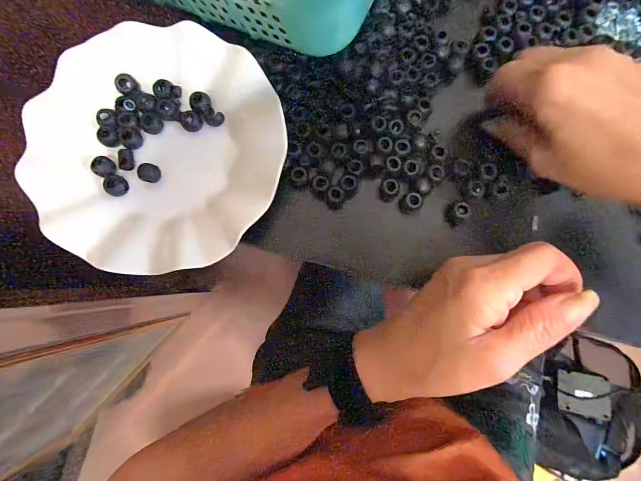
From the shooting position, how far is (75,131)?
24.2 centimetres

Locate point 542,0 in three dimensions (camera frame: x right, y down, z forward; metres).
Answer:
(0.182, -0.196, 0.260)

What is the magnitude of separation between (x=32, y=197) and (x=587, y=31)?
437 millimetres

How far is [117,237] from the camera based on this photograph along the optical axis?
235 mm

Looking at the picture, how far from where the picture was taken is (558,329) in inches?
6.50

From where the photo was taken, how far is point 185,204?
24.8cm

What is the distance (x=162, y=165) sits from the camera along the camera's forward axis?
0.25 meters

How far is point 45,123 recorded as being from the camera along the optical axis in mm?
239

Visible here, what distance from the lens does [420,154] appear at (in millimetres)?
241

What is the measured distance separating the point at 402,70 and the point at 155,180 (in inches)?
8.31

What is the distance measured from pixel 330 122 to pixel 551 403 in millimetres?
674

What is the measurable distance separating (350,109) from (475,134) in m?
0.09

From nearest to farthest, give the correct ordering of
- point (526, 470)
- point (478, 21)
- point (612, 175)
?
point (612, 175) < point (478, 21) < point (526, 470)

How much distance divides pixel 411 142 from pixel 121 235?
227 millimetres

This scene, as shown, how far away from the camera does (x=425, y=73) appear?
251mm

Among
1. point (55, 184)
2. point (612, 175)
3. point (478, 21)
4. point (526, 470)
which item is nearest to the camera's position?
point (612, 175)

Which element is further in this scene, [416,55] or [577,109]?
[416,55]

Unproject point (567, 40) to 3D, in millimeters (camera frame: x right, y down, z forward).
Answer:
(198, -160, 255)

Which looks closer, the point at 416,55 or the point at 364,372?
the point at 364,372

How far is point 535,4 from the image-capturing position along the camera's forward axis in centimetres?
26.0

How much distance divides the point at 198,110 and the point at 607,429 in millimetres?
842

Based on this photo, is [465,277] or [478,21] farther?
[478,21]

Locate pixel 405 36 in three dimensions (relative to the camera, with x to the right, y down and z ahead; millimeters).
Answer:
(68, -162, 254)
